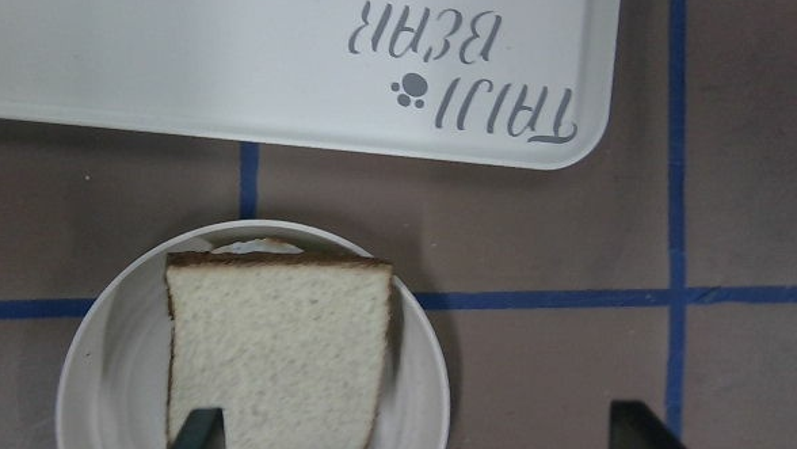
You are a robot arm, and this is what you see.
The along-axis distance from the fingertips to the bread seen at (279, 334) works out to 13.9 cm.
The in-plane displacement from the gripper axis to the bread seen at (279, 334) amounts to 5.4 cm to the left and 2.6 cm down.
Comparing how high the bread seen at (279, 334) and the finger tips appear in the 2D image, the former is higher.
